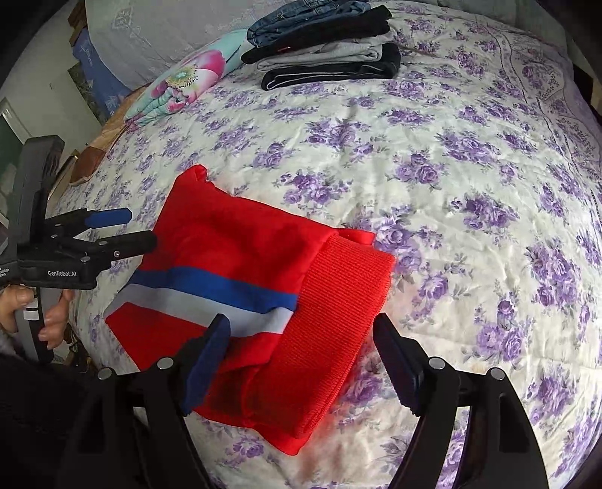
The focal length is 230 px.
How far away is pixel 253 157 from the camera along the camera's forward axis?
0.255m

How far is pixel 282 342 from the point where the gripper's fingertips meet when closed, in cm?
2.7

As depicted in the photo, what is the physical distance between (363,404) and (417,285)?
0.084m

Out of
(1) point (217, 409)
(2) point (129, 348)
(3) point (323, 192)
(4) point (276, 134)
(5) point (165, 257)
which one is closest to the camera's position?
(1) point (217, 409)

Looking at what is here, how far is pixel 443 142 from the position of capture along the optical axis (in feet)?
0.651

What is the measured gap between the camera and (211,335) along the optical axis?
8.9 centimetres

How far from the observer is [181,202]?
0.615ft

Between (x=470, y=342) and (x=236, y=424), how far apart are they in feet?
0.495

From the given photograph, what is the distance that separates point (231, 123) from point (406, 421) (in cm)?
44.0

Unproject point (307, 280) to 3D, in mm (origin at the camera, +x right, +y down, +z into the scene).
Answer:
(3, 12, 111)

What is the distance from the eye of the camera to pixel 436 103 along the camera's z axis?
233mm

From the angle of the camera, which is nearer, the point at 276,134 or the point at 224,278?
the point at 224,278

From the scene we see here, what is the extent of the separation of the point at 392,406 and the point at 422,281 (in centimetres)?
8.3

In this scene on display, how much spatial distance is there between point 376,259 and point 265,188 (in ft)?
0.487

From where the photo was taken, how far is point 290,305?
111mm

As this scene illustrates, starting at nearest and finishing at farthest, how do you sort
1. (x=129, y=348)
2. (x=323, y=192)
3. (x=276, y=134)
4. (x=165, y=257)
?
(x=129, y=348) < (x=165, y=257) < (x=323, y=192) < (x=276, y=134)

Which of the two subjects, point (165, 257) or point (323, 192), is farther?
point (323, 192)

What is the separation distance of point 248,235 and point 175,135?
421 millimetres

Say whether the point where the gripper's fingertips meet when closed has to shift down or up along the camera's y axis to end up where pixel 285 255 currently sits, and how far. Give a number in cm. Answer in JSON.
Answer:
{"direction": "up", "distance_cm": 3.7}

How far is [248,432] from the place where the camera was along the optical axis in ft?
0.393

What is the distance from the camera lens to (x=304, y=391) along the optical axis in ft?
0.300

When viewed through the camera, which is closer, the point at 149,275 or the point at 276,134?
the point at 149,275

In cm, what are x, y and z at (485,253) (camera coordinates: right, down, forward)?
(13.6, -0.2, 13.3)

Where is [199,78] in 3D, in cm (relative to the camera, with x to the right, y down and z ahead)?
(-26.9, -46.7, 42.7)

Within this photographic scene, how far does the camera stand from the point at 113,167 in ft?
1.446

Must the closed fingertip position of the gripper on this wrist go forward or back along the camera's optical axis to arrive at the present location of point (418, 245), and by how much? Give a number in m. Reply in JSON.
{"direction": "forward", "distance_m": 0.026}

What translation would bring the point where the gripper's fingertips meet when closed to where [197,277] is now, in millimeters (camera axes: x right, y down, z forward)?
(-71, -23, 12)
